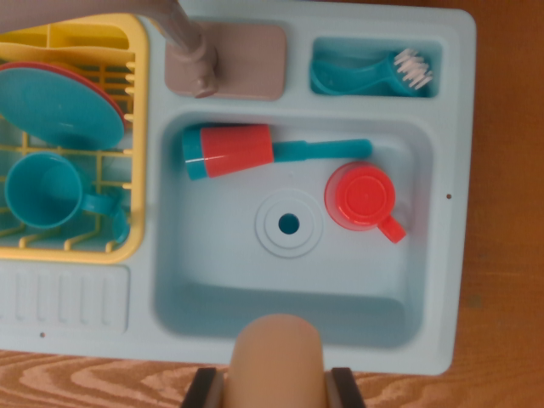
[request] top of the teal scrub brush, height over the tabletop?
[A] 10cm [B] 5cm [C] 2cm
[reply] [A] 10cm
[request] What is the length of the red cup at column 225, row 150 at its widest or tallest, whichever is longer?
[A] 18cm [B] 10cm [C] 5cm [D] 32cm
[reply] [C] 5cm
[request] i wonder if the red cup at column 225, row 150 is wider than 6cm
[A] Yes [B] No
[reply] [B] No
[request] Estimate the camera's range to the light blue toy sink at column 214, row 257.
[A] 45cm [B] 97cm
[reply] [A] 45cm
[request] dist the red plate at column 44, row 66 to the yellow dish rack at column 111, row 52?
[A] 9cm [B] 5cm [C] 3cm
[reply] [B] 5cm
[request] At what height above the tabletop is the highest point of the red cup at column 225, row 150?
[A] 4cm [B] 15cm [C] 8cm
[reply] [C] 8cm
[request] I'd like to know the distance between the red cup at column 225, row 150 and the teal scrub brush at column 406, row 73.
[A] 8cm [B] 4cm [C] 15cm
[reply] [C] 15cm
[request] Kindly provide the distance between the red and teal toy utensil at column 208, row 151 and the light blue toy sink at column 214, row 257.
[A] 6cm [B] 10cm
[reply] [B] 10cm
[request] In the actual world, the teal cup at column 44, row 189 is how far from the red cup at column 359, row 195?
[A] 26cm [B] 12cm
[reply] [A] 26cm
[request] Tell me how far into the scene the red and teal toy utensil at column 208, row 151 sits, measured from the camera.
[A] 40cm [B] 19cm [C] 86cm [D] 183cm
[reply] [A] 40cm
